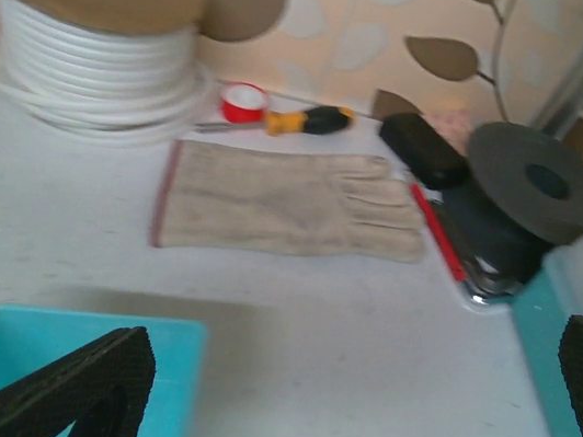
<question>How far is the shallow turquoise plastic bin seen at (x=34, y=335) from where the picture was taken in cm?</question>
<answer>22.5</answer>
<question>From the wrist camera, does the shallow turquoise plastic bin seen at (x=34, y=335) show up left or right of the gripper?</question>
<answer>left</answer>
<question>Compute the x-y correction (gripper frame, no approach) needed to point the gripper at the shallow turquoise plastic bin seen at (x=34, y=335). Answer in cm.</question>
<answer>left 16.8, down 9.5</answer>
